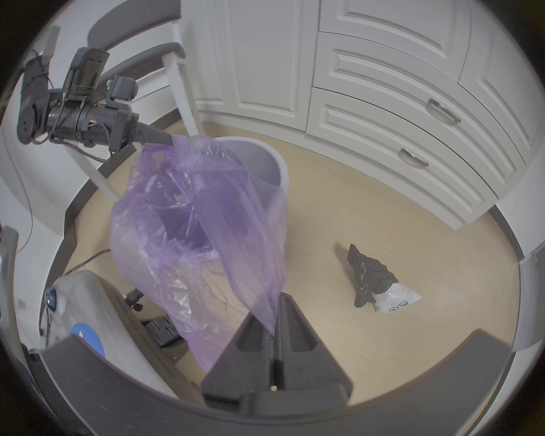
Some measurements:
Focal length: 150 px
The spot at (x=329, y=327) sits 28.3 cm from the camera.
Measured point to point, the spot at (x=330, y=199) and the spot at (x=400, y=259) are 29.7 cm apart.
The depth gap between the spot at (x=400, y=259) and the farther spot at (x=334, y=132) is 11.2 cm.
Checking the spot at (x=394, y=235) against the spot at (x=373, y=172), the farther from the camera turns out to be the spot at (x=373, y=172).
The range from the camera to the spot at (x=289, y=96) is 44.3 cm.
The spot at (x=330, y=199) has a depth from the camera of 46.8 cm.
A straight line from the spot at (x=329, y=327) to the spot at (x=289, y=96) would be 72.5 cm long.
